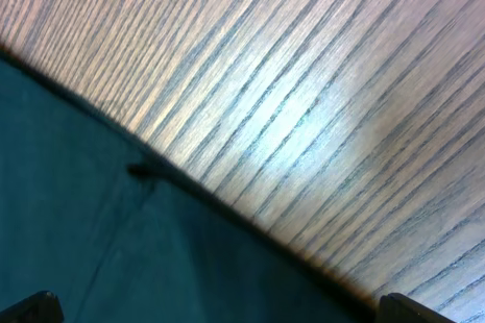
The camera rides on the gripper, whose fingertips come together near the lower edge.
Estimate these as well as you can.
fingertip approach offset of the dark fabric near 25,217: 4.1in
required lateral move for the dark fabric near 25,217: left
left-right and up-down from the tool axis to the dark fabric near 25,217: left: 4.6in; down: 1.2in
